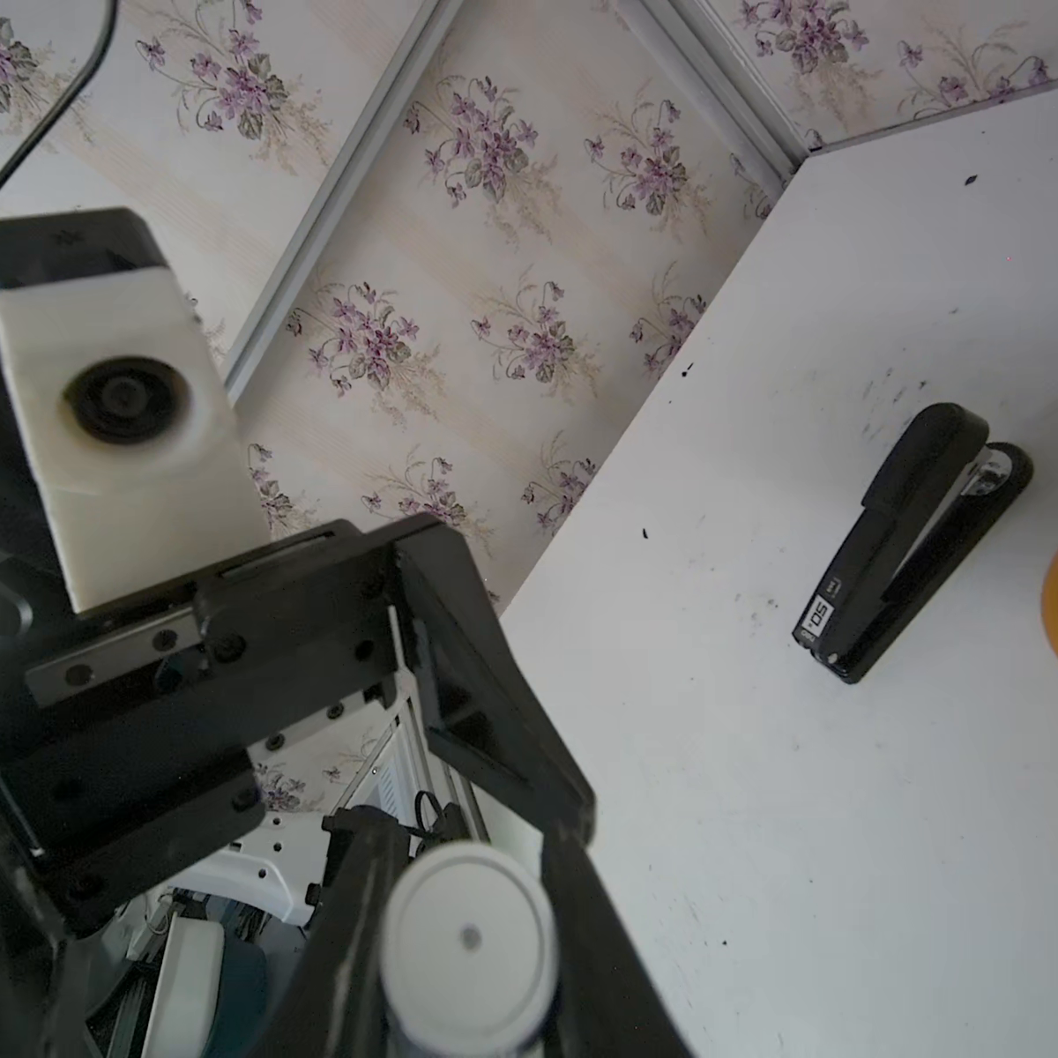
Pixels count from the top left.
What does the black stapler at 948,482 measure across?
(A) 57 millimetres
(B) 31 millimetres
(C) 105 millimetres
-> (A)
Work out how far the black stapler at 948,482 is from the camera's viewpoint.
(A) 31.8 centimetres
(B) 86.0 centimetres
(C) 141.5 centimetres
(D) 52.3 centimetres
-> (A)
